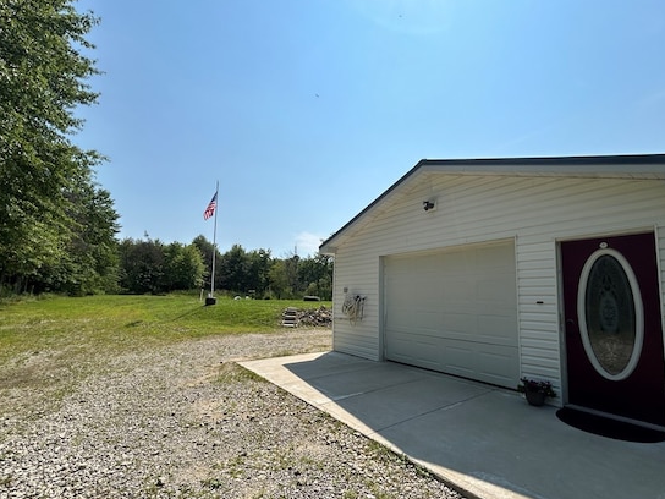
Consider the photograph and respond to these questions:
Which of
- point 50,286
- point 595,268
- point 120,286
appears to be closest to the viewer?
point 595,268

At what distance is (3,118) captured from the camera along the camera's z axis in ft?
27.0

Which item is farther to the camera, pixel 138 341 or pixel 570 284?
pixel 138 341

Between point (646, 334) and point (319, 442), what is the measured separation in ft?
12.5

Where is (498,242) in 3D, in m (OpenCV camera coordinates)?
(2.65, -0.10, 5.06)

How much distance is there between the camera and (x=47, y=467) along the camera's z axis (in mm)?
2849

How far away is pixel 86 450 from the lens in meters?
3.16

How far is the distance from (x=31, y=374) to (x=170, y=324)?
738 cm

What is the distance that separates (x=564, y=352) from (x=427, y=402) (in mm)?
1926

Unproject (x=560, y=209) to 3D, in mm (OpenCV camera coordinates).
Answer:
(3081, -526, 4260)

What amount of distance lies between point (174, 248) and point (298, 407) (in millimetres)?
41502

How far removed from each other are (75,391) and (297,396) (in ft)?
11.5

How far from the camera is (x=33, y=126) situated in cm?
970

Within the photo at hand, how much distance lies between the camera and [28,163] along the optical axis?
8.96 meters

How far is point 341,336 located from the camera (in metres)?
8.13

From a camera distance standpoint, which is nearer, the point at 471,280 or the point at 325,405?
the point at 325,405

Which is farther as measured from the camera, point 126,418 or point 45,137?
point 45,137

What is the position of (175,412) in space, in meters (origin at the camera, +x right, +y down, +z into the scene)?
(-1.99, 2.09, 4.16)

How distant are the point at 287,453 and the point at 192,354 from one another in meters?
5.99

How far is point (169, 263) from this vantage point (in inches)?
1566

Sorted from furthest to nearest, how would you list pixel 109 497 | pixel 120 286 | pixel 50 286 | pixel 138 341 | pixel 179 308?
1. pixel 120 286
2. pixel 50 286
3. pixel 179 308
4. pixel 138 341
5. pixel 109 497

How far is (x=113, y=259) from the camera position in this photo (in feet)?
109

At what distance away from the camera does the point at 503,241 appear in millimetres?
4969
